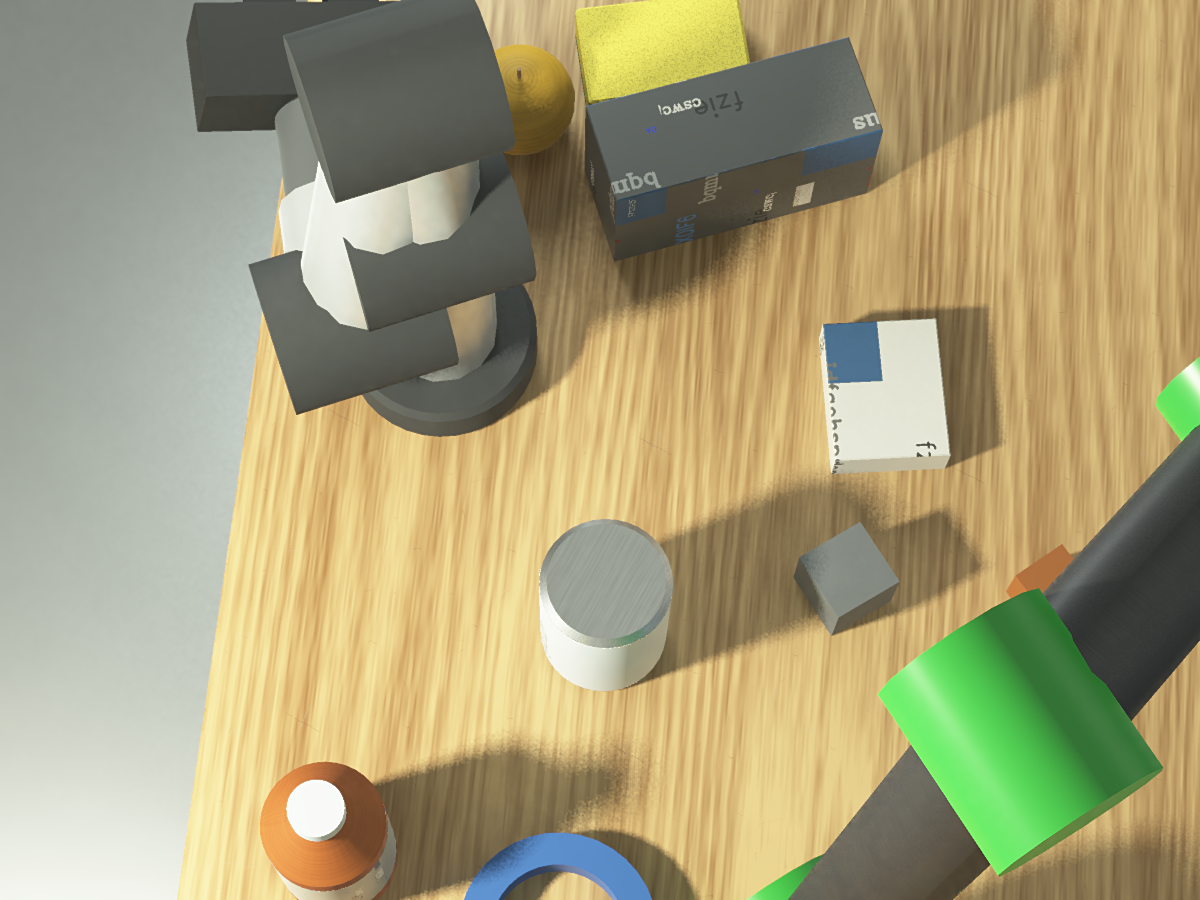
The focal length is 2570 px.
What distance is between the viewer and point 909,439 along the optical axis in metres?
1.53

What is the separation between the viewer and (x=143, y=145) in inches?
95.95

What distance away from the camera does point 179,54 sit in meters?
2.47

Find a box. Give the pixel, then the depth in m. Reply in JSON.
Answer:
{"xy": [731, 148], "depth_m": 1.521}

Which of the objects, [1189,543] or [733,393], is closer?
[1189,543]

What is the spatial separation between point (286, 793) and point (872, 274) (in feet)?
1.64

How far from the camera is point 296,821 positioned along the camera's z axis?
1.34 metres

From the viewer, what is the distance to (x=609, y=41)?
5.274ft

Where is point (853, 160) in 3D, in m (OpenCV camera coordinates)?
(0.154, -0.175, 1.556)

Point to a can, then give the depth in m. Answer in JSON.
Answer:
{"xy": [605, 604], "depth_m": 1.411}

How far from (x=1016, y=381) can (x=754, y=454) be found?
16.8 cm

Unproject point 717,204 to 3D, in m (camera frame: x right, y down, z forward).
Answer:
(0.071, -0.149, 1.558)

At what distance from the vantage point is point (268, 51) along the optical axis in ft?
4.82

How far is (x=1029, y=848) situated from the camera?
0.91m

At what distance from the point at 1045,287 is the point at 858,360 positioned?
137mm

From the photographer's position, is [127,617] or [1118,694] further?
[127,617]

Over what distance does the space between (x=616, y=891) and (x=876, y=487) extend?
294mm

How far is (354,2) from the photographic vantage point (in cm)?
149.5

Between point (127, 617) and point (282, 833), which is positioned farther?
point (127, 617)
